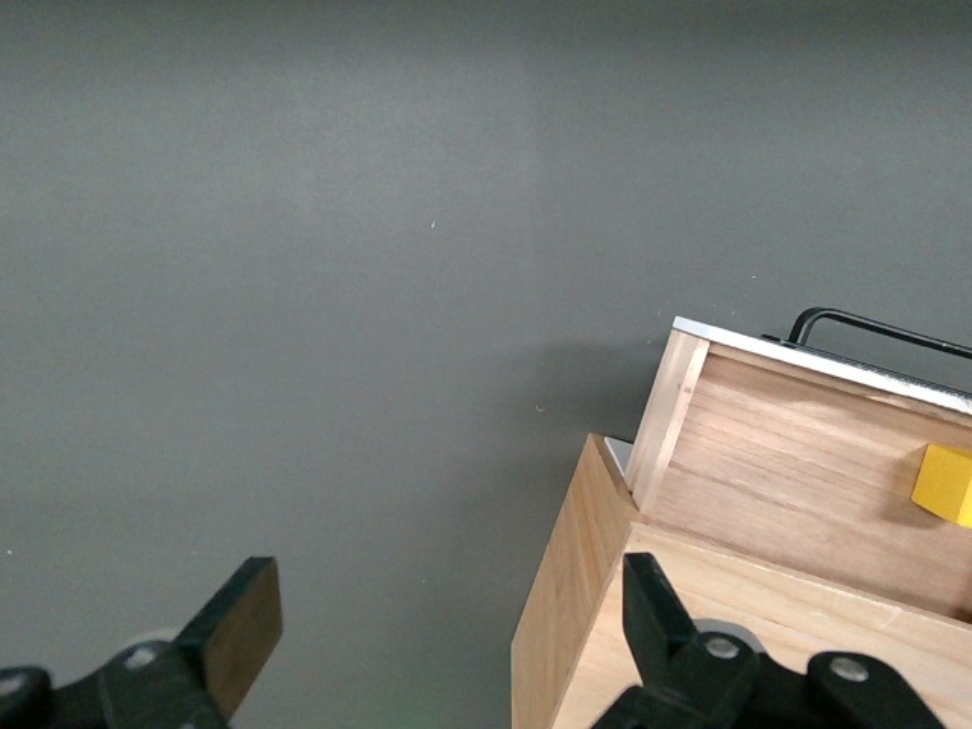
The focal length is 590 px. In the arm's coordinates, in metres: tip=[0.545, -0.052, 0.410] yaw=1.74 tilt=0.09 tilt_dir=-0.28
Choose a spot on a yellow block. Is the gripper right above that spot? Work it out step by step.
Yellow block: pixel (943, 489)
Where the gripper would land: (497, 360)
Gap right in the image ≈ 0.333 m
Gap up in the image ≈ -0.078 m
Image right, in the arm's axes = (cos(yaw), sin(yaw)) = (cos(1.74), sin(1.74)) = (-0.168, 0.986)
Image up, in the arm's axes = (-sin(yaw), cos(yaw)) = (-0.986, -0.168)
Move = gap right × image right + gap up × image up = 0.333 × (-0.168, 0.986) + (-0.078) × (-0.986, -0.168) = (0.021, 0.341) m
Target = tip + move = (0.545, -0.052) + (0.021, 0.341) = (0.566, 0.289) m
Length of the move = √(0.021² + 0.341²) = 0.342 m
Lined up (within 0.02 m)? 0.342 ≥ 0.02, so no
